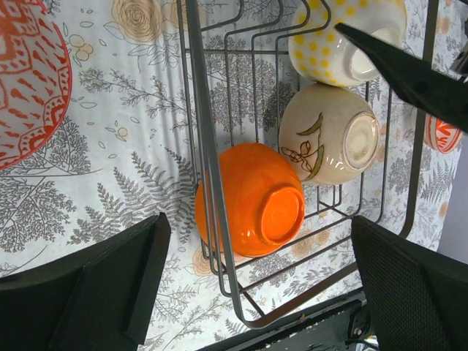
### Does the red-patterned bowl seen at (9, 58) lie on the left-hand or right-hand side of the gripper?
left

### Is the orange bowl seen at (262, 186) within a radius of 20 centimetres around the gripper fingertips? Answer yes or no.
yes

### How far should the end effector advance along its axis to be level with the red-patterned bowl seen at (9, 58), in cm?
10.1 centimetres

